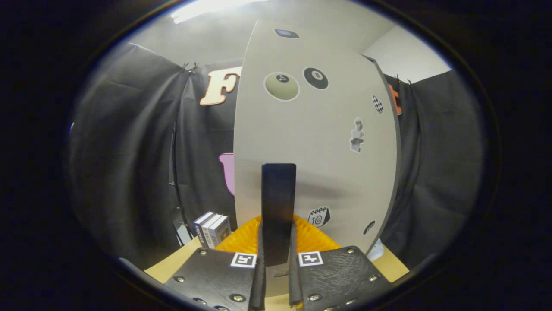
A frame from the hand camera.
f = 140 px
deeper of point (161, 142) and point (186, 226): point (186, 226)
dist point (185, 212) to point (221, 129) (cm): 63
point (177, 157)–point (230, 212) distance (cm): 48
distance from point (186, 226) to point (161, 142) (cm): 63
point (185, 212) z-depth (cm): 69
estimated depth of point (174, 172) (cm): 66
